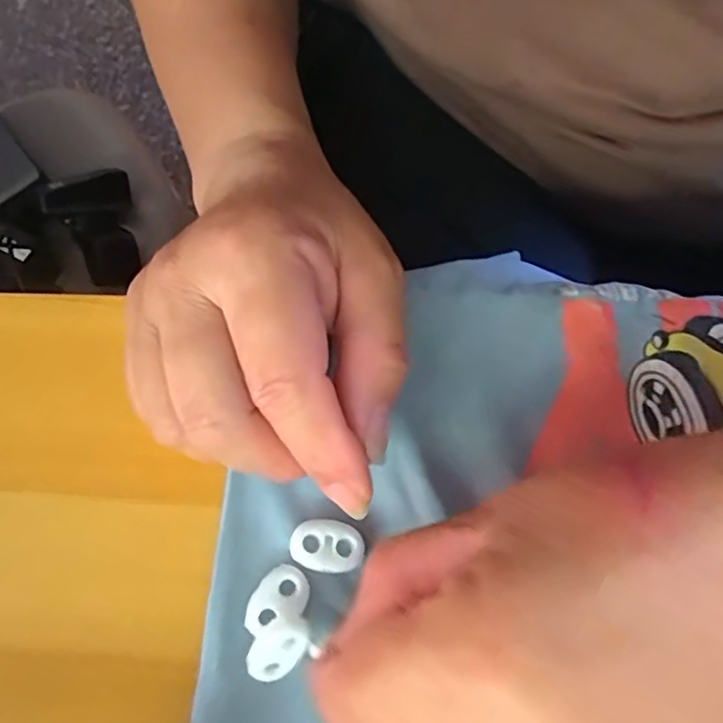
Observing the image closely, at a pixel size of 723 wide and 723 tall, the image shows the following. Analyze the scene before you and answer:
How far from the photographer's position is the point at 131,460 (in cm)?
20.4

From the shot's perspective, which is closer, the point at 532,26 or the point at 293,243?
the point at 293,243

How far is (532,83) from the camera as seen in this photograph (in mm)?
269

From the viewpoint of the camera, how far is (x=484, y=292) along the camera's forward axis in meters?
0.23

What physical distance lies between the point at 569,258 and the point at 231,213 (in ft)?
0.70

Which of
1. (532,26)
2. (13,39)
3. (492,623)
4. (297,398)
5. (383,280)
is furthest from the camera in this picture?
(13,39)

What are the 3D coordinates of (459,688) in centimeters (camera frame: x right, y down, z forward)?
(1.7, 5.9, 11.9)

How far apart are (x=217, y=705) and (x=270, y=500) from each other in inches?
2.31

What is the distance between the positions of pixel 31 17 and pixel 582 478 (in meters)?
1.11

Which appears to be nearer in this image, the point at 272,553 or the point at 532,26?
the point at 272,553

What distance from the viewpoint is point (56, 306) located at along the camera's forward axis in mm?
218

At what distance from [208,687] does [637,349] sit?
0.17 meters

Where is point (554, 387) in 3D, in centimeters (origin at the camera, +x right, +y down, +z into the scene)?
(6.2, 0.8, 21.8)

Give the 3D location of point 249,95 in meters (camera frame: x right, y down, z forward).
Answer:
(-0.043, -0.100, 0.230)

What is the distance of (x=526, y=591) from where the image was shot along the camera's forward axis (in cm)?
12.1

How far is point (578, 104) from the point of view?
270 millimetres

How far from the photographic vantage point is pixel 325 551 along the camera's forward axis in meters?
0.19

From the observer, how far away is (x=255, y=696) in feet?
0.60

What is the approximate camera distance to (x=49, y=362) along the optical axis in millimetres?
217

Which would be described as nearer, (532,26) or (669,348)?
(669,348)

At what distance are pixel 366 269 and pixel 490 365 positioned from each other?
6.1 cm

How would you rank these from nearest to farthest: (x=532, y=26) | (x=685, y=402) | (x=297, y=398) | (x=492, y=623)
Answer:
1. (x=492, y=623)
2. (x=297, y=398)
3. (x=685, y=402)
4. (x=532, y=26)

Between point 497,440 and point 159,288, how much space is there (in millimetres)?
117
